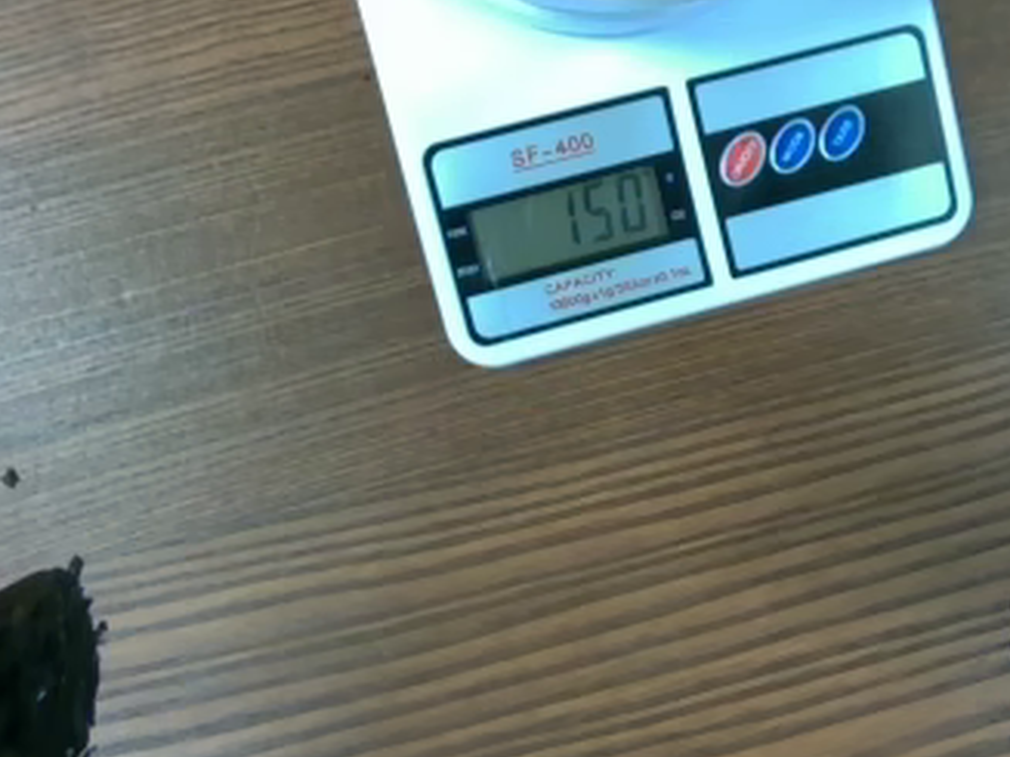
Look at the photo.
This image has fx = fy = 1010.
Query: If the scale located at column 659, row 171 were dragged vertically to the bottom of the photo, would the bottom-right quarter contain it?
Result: yes
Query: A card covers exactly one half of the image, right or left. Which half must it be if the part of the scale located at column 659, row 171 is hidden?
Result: right
